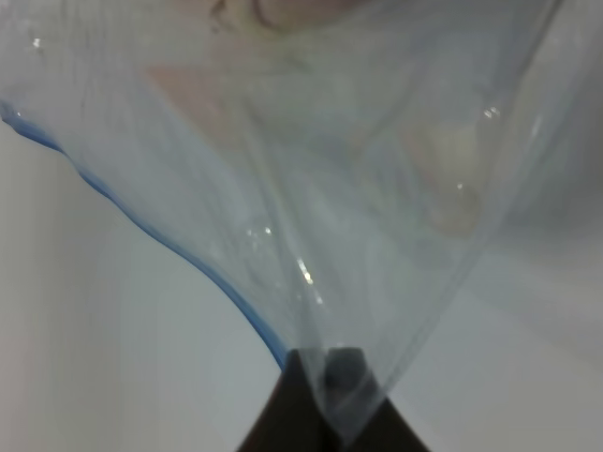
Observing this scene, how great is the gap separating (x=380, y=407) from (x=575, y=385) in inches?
2.69

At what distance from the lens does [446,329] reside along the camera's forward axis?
17.0 centimetres

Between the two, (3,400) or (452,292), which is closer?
(452,292)

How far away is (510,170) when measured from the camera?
0.162 metres

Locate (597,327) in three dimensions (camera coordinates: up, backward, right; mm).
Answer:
(-22, -139, 63)

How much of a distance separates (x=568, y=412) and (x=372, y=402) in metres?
0.069

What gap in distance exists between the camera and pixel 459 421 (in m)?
0.164

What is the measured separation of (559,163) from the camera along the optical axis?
0.151 m

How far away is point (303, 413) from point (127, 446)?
9.28 inches

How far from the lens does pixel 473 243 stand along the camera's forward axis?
0.168 m

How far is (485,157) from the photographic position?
0.550ft

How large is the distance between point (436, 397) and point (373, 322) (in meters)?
0.029

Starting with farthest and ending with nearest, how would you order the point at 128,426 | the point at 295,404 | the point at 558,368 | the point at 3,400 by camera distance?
the point at 3,400
the point at 128,426
the point at 558,368
the point at 295,404

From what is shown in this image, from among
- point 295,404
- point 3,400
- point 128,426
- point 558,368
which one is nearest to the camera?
point 295,404

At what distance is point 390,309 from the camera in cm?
18.6

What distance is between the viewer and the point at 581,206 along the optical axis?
0.145 meters

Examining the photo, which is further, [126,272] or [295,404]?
[126,272]

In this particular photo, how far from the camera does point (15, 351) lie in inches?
16.19

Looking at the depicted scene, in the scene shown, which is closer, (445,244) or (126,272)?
(445,244)

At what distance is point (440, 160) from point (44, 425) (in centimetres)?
29.6

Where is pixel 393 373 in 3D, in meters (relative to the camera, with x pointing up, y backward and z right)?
(-0.041, -0.180, 0.025)

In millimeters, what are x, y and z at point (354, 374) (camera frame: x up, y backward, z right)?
(-24, -104, 8)

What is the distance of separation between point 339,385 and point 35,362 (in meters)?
0.334
